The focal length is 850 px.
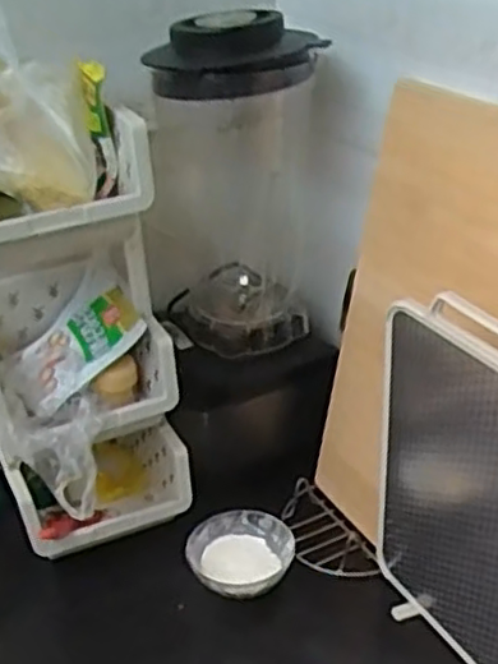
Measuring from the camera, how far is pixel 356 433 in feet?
3.40

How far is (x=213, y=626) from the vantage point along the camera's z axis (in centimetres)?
105.8

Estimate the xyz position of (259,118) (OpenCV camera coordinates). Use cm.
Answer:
(1.4, -26.8, 110.9)

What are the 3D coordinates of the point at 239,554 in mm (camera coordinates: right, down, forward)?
(-12, 264, 983)

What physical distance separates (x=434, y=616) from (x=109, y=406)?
17.11 inches

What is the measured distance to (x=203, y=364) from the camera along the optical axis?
1106mm

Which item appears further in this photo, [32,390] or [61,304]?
[61,304]

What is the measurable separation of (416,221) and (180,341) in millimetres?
357

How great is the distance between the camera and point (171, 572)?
103.9 cm

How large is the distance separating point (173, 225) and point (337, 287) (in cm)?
22.4

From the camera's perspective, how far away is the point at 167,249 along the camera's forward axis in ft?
3.65

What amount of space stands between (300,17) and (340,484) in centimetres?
56.9

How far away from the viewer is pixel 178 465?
1.01 meters

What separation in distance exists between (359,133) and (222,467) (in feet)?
1.43

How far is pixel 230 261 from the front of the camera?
1113 millimetres

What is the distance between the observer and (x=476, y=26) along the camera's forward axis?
81.5 centimetres

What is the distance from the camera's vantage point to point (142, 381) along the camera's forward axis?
98.3 centimetres

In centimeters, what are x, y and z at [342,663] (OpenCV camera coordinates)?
(11.9, 42.0, 103.7)

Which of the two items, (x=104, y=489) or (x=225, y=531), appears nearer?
(x=225, y=531)

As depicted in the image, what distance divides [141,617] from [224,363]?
341mm

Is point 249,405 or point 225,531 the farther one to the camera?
point 249,405
